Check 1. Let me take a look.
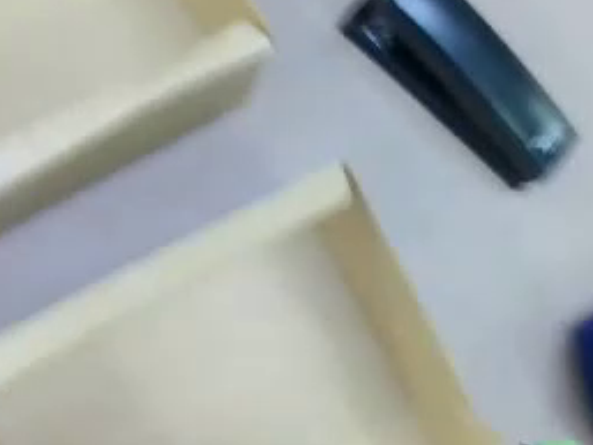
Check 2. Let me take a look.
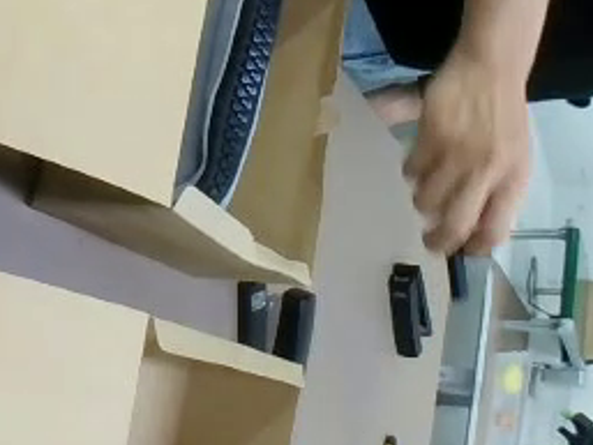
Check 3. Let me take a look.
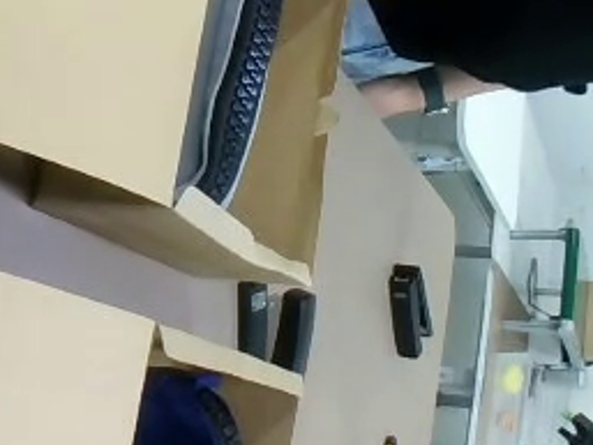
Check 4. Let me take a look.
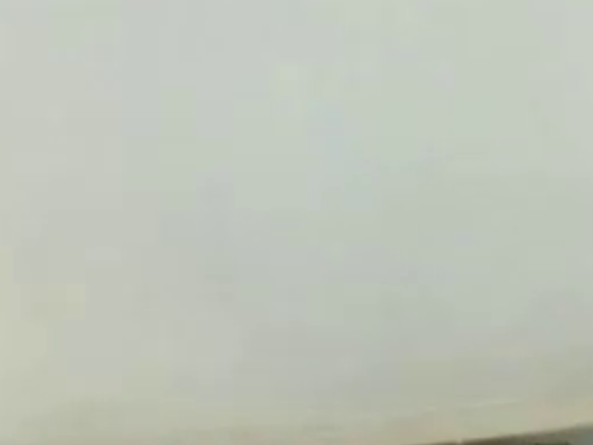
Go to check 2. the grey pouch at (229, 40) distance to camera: 0.427 m
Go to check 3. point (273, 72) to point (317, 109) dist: 0.048 m
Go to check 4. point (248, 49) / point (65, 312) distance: 0.075 m
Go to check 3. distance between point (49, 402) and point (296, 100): 0.318 m
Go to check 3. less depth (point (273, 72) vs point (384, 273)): point (273, 72)
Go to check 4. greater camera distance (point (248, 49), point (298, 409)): point (248, 49)
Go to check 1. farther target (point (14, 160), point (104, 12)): point (104, 12)
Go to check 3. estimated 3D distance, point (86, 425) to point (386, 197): 0.652 m
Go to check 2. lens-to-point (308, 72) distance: 0.580 m
